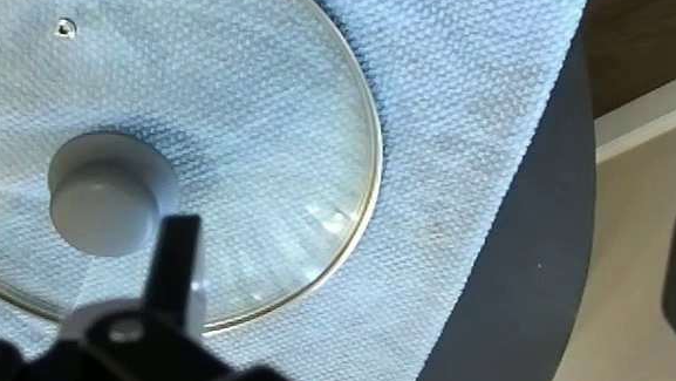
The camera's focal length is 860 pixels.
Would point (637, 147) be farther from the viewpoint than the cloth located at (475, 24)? Yes.
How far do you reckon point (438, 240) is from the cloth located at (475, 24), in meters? 0.133 m
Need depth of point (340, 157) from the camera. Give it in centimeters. Around 44.5 cm.
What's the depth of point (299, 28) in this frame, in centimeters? 40.1 cm.
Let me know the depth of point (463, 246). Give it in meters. Estimated at 0.485 m.
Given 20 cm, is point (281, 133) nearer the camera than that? No.
